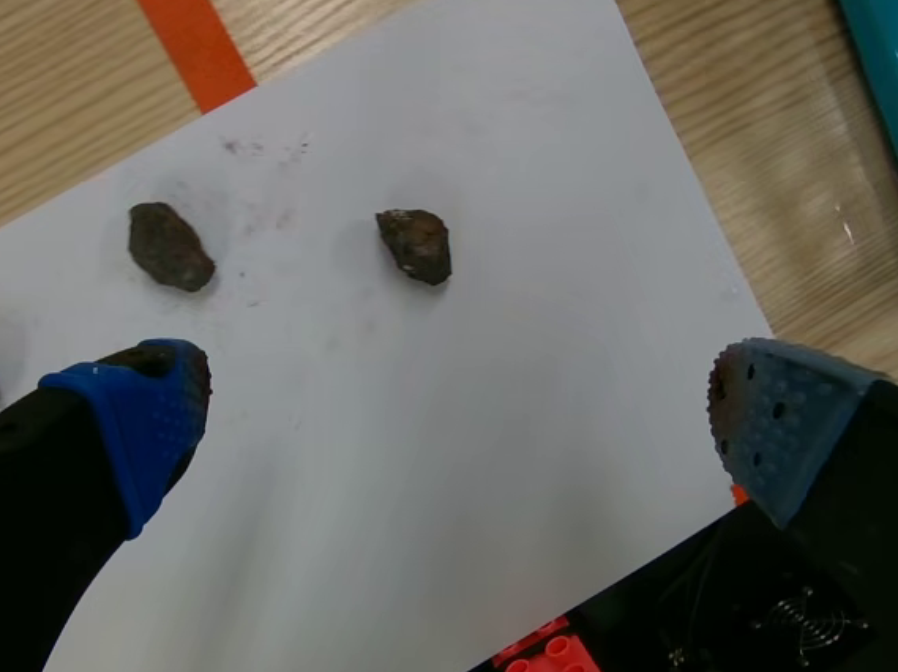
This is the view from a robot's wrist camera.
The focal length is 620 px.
the small rusty-brown mineral at (414, 235) aperture needed ... 1.7 cm
the small rusty-brown mineral at (414, 235) depth (from camera) ... 18.7 cm
